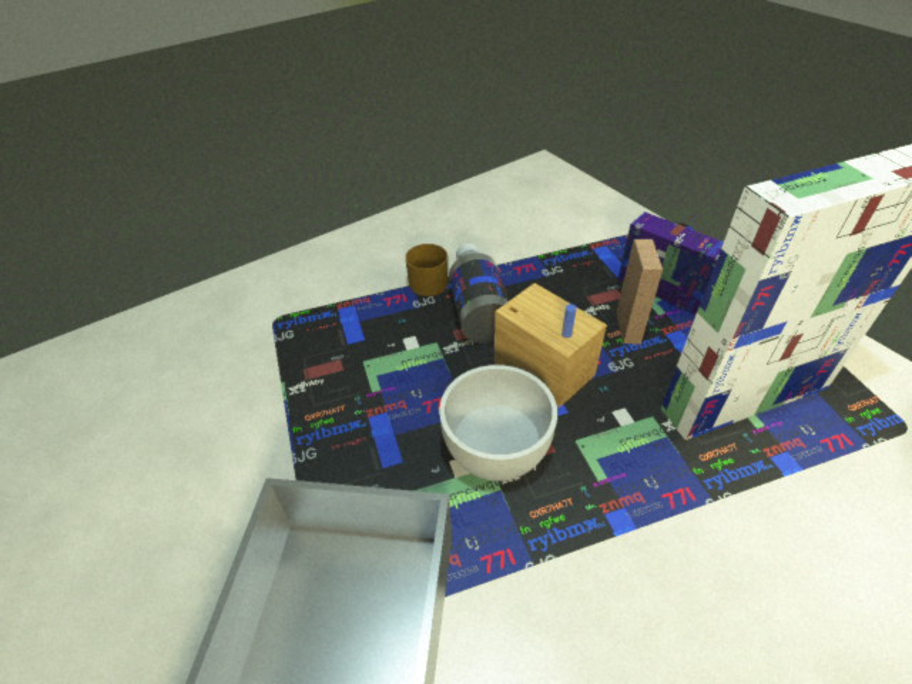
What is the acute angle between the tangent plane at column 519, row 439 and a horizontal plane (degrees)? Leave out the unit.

0

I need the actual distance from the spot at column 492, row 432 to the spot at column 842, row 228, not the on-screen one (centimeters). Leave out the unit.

32.7

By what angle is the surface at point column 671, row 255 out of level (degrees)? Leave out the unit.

90

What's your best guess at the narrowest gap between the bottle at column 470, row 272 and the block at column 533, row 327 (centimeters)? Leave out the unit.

0.7

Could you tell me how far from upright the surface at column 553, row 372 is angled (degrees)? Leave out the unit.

0

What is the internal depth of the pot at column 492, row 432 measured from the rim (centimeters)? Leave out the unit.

4.8

